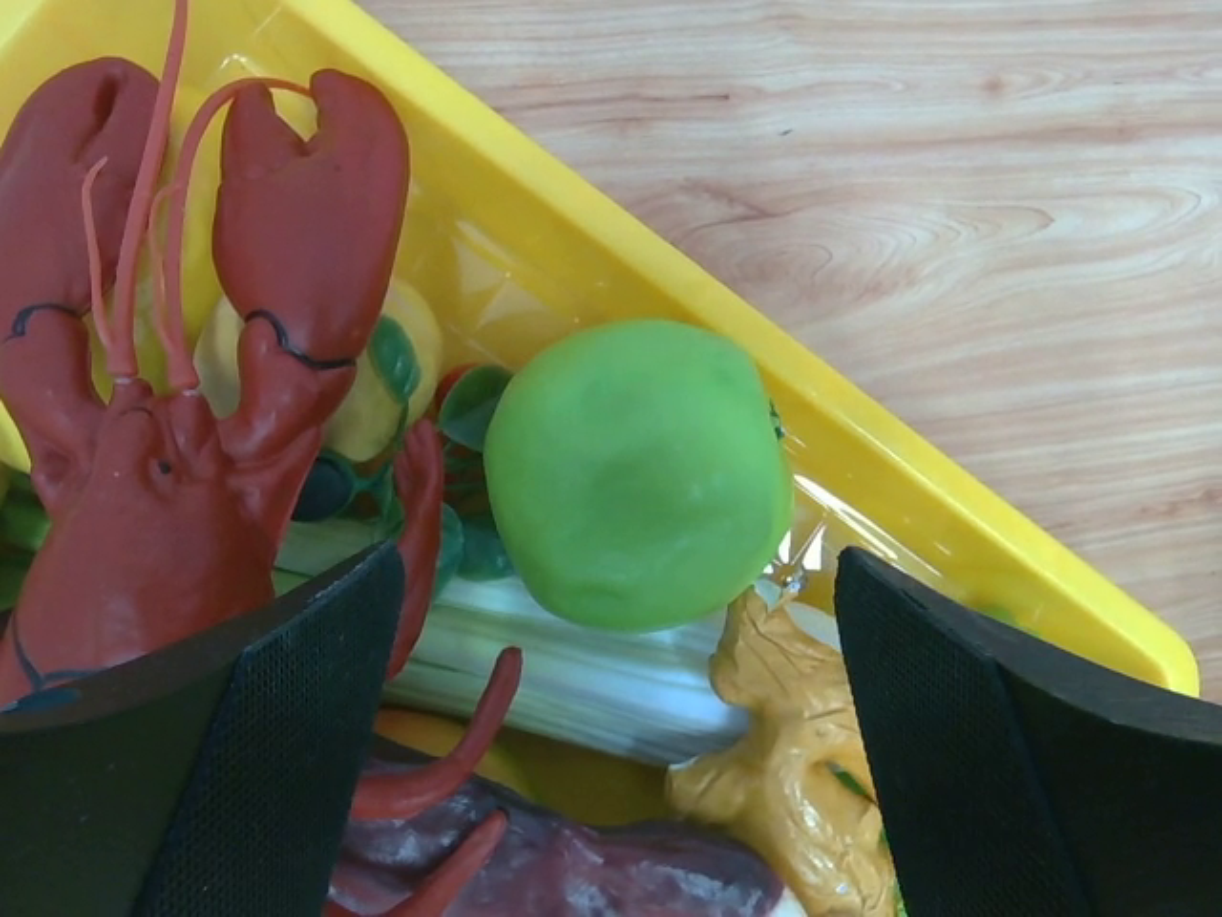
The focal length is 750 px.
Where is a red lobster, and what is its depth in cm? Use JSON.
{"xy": [138, 469], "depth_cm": 14.4}
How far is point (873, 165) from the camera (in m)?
0.27
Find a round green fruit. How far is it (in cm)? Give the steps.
Pixel: (638, 472)
Opposite edges: (596, 329), (677, 623)
Size in pixels = √((677 − 596)² + (623 − 329)²) = 305 px
Actual size ≈ 7.2 cm
Depth = focal length × actual size / size in pixels = 750 × 7.2 / 305 = 17.7 cm
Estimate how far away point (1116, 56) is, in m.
0.28
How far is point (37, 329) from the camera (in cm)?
15.5
